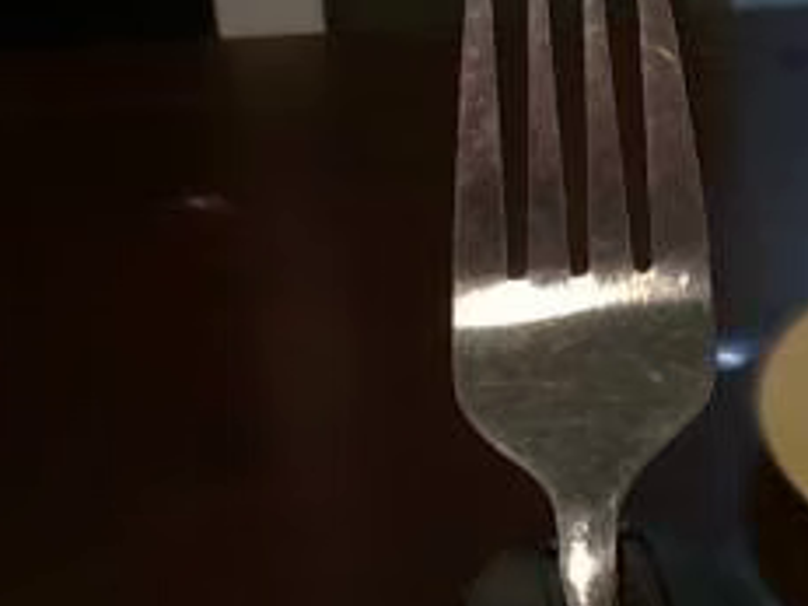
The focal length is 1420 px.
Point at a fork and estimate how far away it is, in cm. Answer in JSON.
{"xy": [582, 366], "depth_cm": 12.1}
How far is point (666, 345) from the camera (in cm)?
12.1
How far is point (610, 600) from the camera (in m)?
0.10
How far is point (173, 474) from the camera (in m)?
0.40
